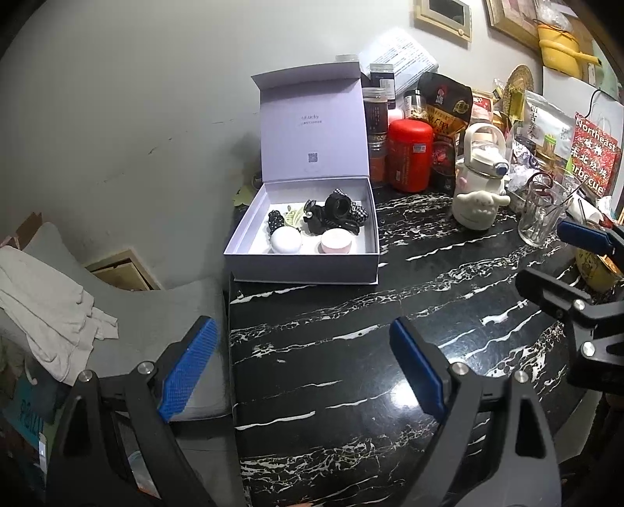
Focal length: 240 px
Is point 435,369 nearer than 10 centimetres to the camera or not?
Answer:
Yes.
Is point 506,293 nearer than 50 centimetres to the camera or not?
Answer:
Yes.
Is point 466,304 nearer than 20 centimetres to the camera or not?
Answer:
No.
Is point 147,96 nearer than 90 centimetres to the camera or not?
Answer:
Yes.
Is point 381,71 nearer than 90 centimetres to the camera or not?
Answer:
Yes.
